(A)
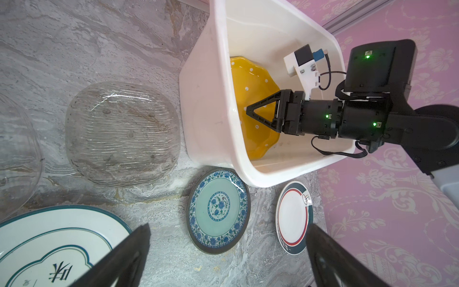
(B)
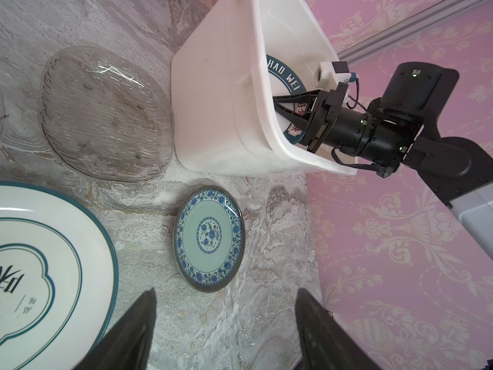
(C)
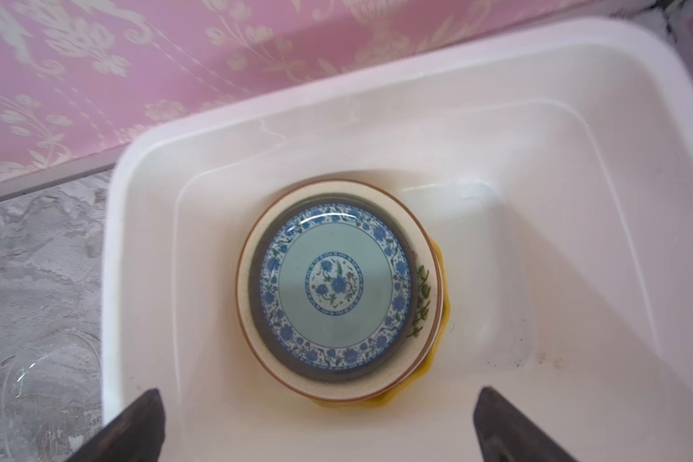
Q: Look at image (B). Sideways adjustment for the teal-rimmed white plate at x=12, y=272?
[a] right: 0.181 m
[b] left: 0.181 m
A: b
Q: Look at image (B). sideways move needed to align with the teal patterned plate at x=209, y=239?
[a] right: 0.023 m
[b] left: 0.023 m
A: b
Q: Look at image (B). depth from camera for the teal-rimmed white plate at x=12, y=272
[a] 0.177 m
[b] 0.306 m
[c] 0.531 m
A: a
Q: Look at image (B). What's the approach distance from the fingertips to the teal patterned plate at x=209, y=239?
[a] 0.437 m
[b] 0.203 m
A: b
